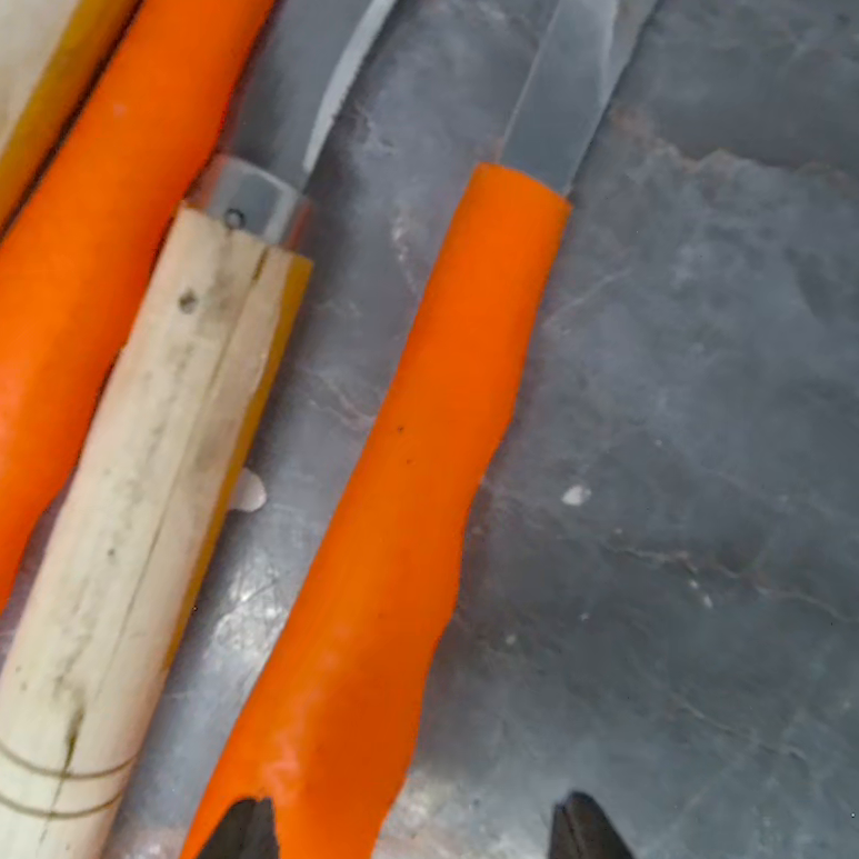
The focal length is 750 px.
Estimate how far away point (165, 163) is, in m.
0.115
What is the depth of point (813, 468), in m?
0.117
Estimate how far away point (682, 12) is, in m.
0.115
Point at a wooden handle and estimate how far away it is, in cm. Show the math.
Location: (59, 739)
Edge pixels: (18, 628), (162, 681)
Size in pixels = √((162 - 18)² + (681 - 628)²) = 153 px
Real size ≈ 2.2 cm
Depth = focal length × real size / size in pixels = 750 × 2.2 / 153 = 10.8 cm
